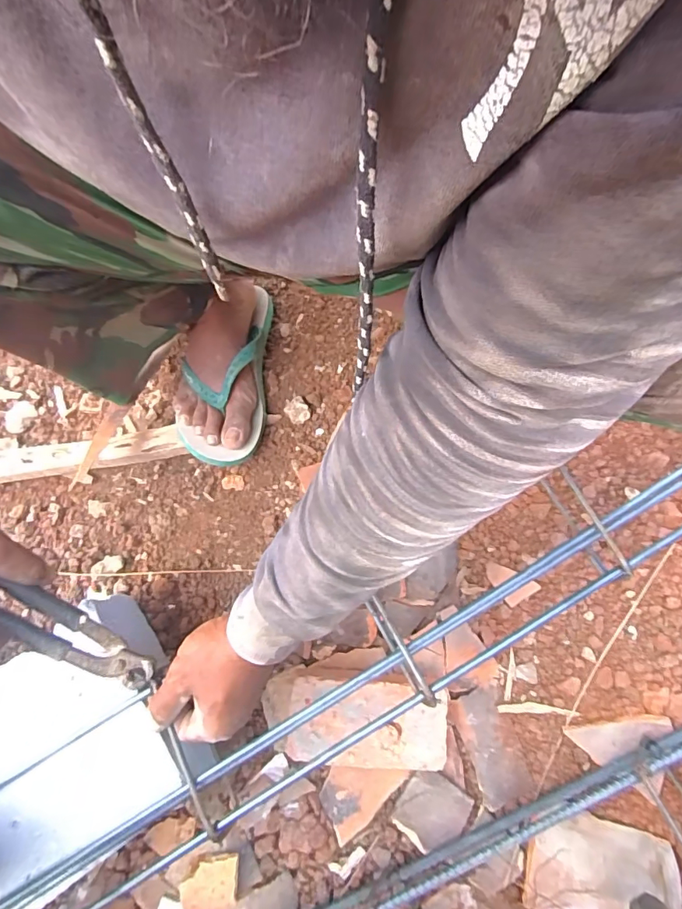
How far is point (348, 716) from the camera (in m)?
0.47
